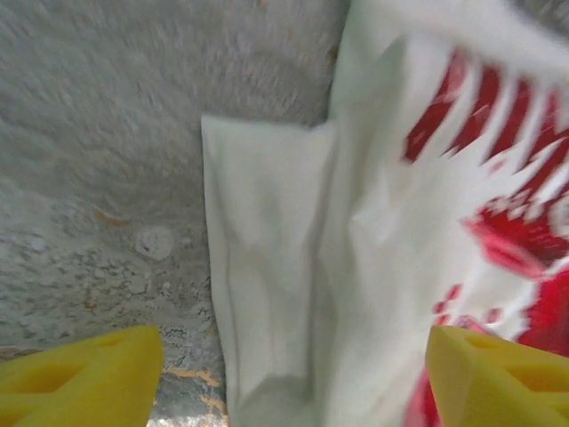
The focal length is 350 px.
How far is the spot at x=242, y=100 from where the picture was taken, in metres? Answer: 0.109 metres.
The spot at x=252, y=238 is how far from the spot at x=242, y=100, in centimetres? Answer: 4.3 centimetres.
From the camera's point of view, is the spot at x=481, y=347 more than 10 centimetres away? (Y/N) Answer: N.
